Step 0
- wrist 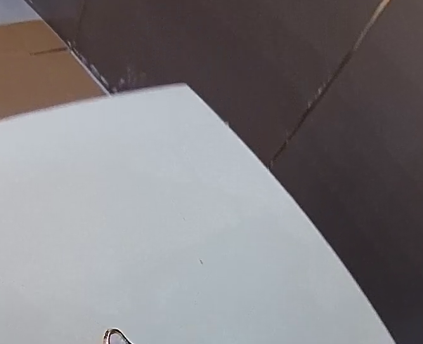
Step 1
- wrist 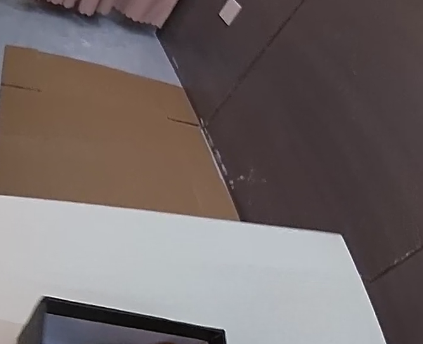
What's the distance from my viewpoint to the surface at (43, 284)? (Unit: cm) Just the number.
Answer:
21.5
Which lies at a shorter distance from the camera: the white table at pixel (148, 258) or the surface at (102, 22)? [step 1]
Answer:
white table at pixel (148, 258)
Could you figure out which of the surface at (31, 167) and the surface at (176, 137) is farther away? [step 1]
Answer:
surface at (176, 137)
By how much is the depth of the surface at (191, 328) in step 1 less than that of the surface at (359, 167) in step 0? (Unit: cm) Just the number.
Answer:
42.6
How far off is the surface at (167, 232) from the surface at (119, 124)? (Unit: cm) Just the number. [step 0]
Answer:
9.9
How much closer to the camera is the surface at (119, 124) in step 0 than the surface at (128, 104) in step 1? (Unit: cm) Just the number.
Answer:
93.5
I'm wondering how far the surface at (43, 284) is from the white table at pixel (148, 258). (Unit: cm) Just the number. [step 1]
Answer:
8.5
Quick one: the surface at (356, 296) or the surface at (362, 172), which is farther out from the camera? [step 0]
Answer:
surface at (362, 172)
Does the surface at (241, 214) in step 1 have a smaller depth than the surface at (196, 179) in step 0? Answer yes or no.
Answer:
No.
